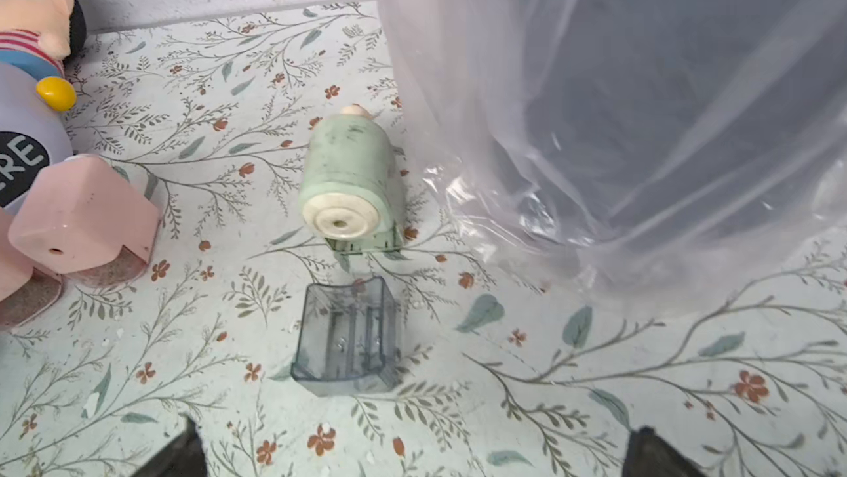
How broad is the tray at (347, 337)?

7.5 cm

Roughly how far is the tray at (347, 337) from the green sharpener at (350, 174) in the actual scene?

10.9 cm

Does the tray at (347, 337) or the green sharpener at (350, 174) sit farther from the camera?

the tray

